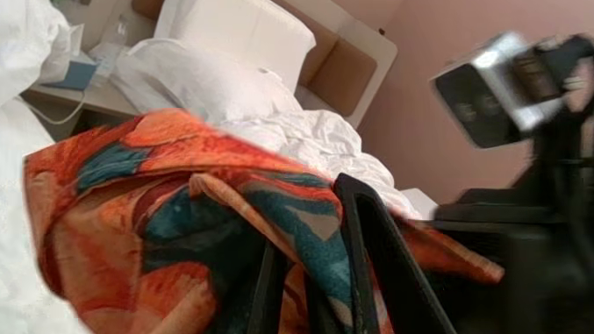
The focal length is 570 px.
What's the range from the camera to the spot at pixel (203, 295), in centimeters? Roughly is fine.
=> 13 centimeters.
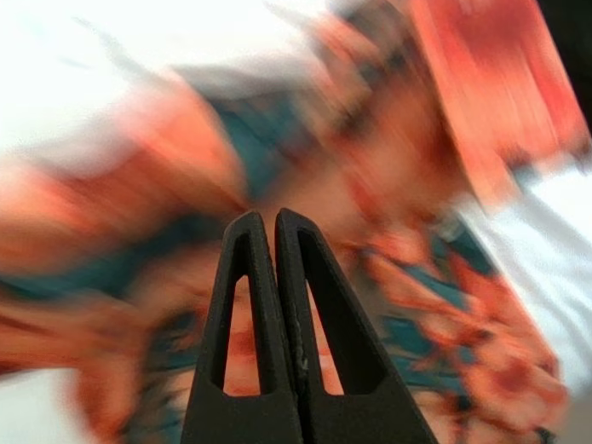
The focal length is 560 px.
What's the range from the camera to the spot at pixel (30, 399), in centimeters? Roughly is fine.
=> 44 centimeters.
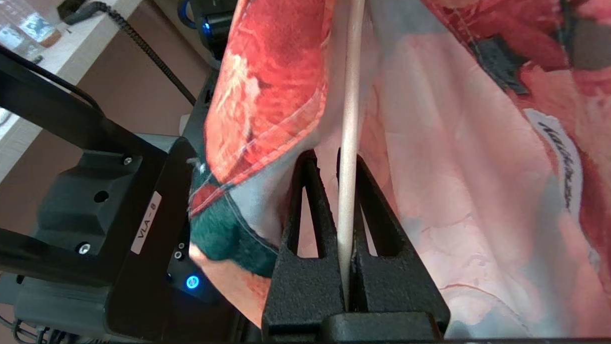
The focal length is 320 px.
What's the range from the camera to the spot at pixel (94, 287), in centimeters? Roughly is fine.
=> 19 centimeters.
